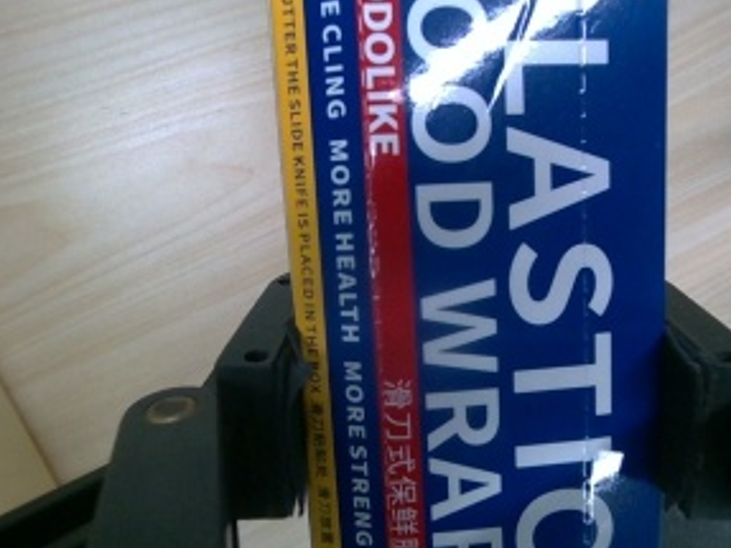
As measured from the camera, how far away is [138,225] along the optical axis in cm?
24.5

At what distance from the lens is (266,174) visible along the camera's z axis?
0.25 m

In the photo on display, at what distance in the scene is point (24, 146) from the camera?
0.763ft

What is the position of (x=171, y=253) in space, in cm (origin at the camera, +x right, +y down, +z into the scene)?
(-8.4, -0.9, 24.9)

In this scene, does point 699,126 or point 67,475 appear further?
point 699,126

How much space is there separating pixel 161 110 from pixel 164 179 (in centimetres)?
2.9

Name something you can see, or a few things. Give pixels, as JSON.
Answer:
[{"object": "box", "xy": [508, 284]}]

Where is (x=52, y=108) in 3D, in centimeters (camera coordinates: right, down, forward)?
(-12.6, -6.7, 23.3)

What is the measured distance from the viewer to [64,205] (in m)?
0.24

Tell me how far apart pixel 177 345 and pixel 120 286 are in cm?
3.5

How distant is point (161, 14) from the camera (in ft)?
0.77

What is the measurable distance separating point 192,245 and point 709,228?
0.928 ft

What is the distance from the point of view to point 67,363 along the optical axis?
0.25 metres

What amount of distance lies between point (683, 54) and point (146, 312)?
305 millimetres

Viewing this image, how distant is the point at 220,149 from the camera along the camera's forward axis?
0.25 metres

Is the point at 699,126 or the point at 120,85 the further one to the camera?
the point at 699,126

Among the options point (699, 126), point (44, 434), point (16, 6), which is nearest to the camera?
point (16, 6)

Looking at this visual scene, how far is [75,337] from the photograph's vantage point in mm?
246
